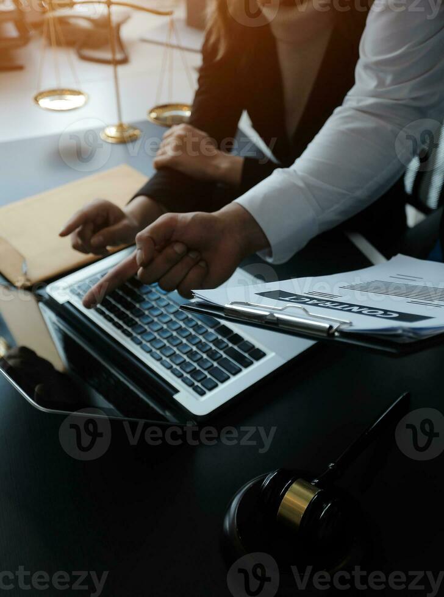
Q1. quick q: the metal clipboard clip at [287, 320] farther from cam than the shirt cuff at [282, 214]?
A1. No

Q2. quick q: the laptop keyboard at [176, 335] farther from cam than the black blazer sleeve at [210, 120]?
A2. No

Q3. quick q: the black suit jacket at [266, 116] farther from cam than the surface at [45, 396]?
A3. Yes

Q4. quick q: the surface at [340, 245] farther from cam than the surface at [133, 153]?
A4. No

